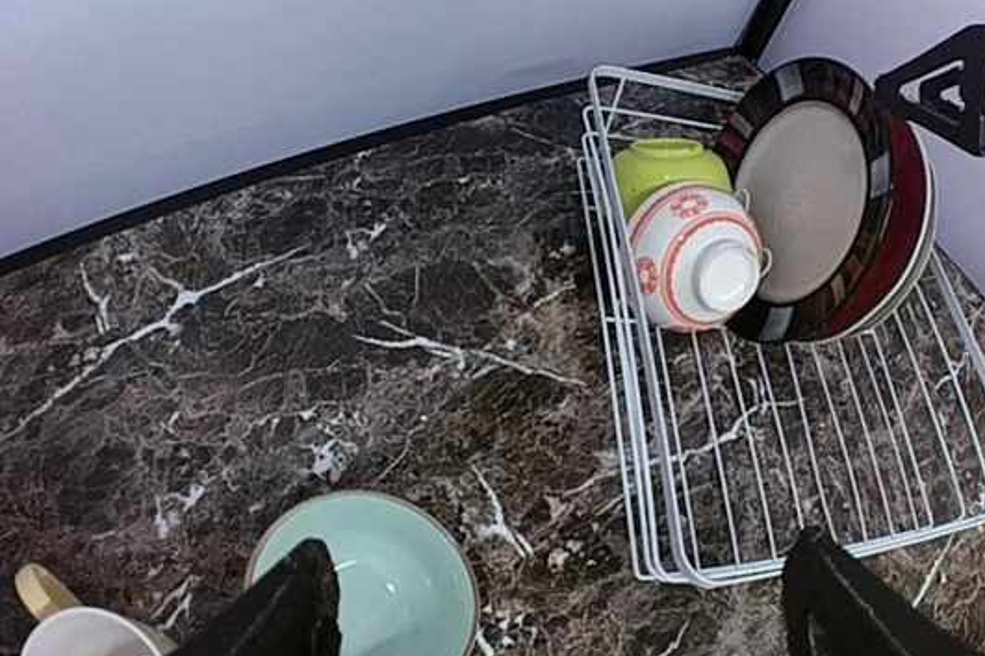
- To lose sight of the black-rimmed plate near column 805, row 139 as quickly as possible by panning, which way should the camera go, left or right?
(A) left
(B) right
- A
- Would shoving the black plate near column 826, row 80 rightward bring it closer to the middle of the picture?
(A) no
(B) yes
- A
